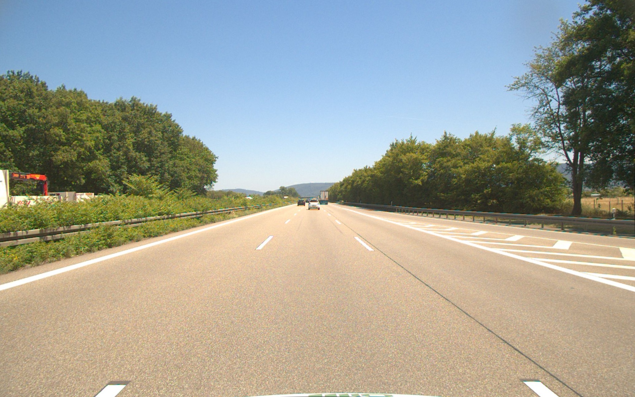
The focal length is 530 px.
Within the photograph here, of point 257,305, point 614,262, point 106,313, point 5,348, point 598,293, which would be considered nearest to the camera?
point 5,348

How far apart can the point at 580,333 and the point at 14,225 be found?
37.8 feet

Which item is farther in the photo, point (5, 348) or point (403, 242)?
point (403, 242)

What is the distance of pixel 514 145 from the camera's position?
61.1 meters

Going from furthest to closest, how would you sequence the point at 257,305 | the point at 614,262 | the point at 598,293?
the point at 614,262
the point at 598,293
the point at 257,305

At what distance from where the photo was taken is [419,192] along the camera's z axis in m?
69.7

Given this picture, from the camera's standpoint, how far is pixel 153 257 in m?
13.7

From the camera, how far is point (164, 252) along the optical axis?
15.0 m

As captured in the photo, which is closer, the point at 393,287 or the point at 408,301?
the point at 408,301

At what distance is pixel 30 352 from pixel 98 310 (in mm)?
2071

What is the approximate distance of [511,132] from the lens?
5973 cm

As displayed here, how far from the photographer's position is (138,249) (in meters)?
16.3

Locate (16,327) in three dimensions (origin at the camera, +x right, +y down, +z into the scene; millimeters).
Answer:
(-3627, 1488, 6323)

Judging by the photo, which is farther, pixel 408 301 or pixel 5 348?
pixel 408 301

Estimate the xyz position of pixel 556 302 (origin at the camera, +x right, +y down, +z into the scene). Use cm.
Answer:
(351, 153, 800)

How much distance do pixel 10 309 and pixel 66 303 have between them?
71cm

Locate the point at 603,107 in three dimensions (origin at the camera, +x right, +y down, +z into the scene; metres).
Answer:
(19.98, -5.99, 37.96)

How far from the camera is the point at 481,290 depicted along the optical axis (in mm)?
9031

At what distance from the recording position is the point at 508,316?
7.08 meters

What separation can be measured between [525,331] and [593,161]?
39.8 meters

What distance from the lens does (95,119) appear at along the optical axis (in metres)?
80.0

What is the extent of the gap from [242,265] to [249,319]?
18.4ft

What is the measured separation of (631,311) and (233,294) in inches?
229
